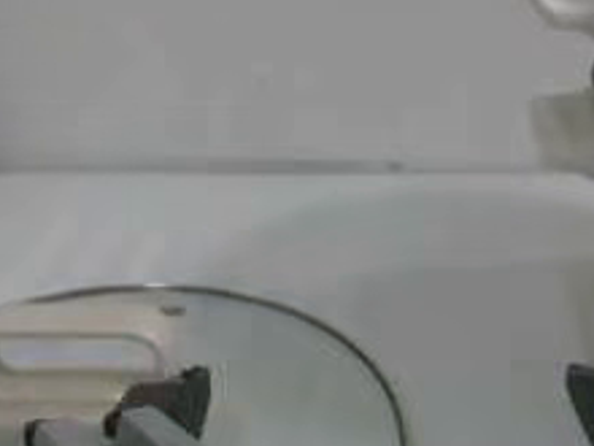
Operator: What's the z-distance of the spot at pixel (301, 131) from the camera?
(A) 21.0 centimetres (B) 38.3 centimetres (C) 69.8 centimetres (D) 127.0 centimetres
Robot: (C) 69.8 centimetres
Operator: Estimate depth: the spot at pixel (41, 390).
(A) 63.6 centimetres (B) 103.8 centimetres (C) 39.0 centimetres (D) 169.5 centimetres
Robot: (C) 39.0 centimetres
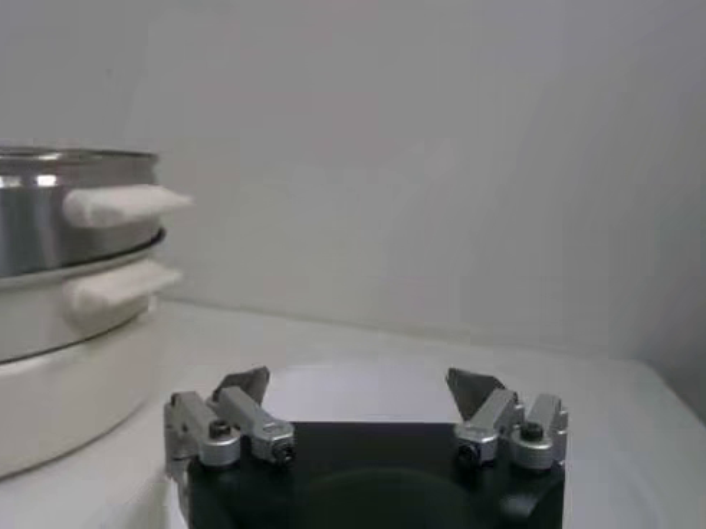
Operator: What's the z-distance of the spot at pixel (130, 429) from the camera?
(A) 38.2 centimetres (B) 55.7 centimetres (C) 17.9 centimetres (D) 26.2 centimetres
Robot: (A) 38.2 centimetres
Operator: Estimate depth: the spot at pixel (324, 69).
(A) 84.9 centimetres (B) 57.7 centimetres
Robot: (B) 57.7 centimetres
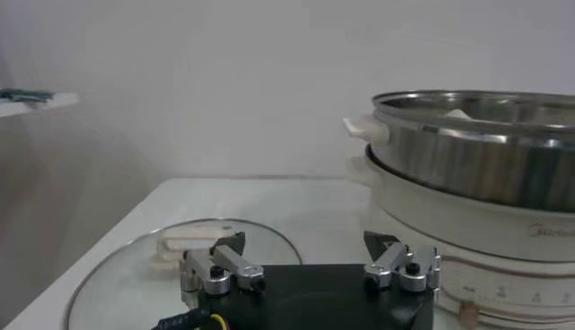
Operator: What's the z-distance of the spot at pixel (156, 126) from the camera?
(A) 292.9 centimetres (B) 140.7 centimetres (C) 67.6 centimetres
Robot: (C) 67.6 centimetres
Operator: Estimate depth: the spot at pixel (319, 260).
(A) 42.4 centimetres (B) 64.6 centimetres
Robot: (A) 42.4 centimetres
